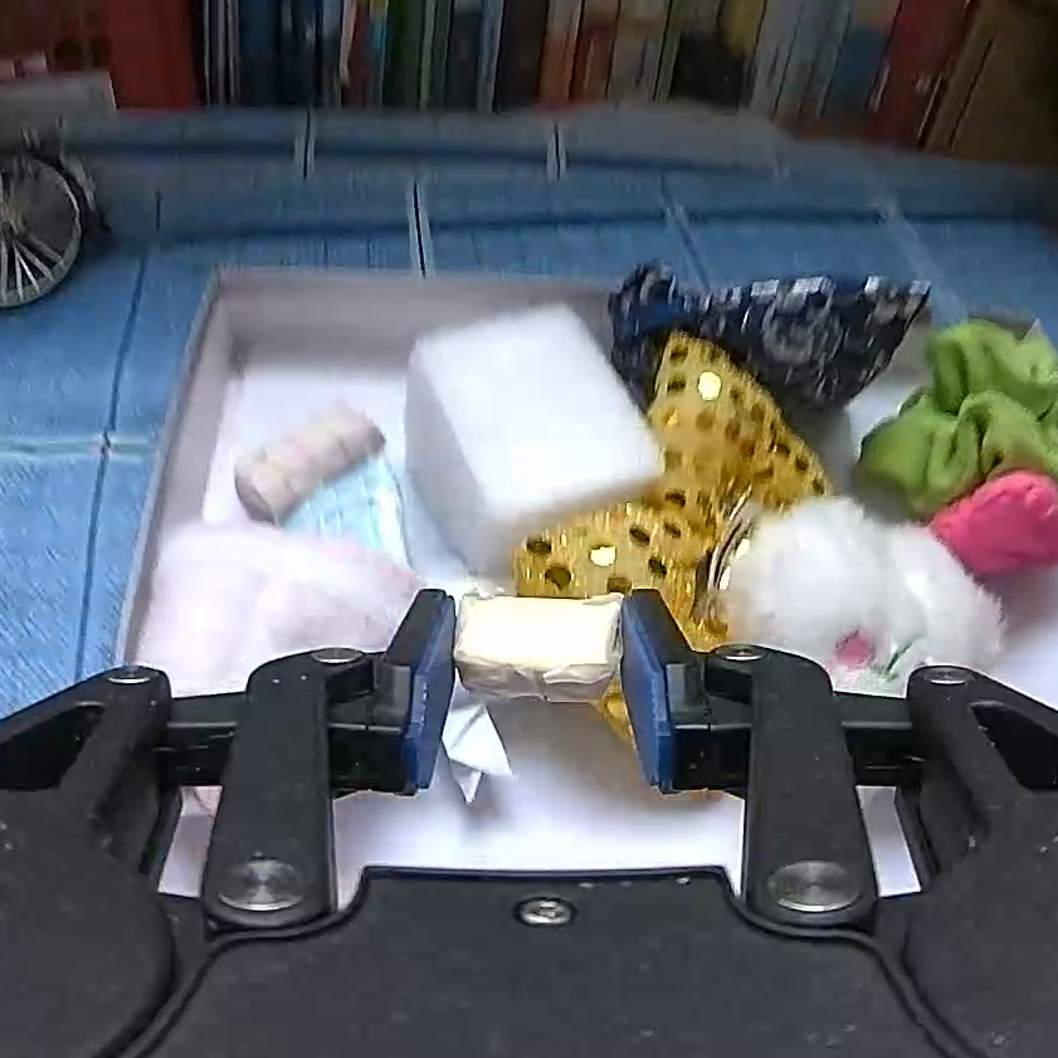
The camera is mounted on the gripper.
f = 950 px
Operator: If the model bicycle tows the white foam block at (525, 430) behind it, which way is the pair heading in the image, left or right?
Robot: left
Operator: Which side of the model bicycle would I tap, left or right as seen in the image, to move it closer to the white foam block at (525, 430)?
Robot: left
